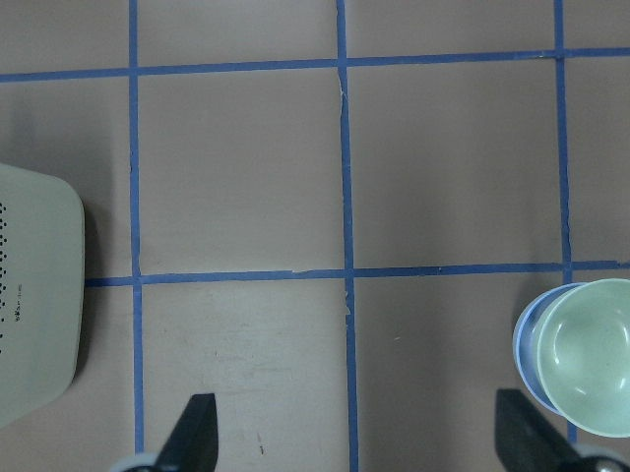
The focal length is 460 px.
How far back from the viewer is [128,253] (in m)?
0.51

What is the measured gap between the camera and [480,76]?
497 millimetres

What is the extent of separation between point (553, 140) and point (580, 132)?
0.03 m

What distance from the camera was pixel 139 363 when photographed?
50.8cm

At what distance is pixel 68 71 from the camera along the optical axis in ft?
1.66

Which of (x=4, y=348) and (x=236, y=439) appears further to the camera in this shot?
(x=236, y=439)

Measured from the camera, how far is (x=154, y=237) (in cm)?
50.8

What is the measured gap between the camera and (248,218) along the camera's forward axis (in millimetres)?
506

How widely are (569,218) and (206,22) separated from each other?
450 mm

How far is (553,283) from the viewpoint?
19.82 inches

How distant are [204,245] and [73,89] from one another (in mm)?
224

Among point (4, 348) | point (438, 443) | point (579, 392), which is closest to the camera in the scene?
point (4, 348)

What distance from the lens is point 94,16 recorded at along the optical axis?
50.2 cm

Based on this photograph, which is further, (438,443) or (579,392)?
(438,443)

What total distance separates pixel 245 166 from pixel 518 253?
0.31 m

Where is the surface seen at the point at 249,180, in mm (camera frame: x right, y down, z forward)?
(-81, -60, 505)

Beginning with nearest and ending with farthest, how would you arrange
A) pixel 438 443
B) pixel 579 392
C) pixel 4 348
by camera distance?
1. pixel 4 348
2. pixel 579 392
3. pixel 438 443

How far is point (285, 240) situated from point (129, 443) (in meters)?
0.29

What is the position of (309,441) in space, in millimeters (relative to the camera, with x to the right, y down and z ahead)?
(-15, 228, 508)

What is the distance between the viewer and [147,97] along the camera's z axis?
0.51 metres

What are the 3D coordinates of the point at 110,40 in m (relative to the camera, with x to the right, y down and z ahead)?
(-0.232, -0.213, 0.503)

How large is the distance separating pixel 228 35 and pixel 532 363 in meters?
0.46
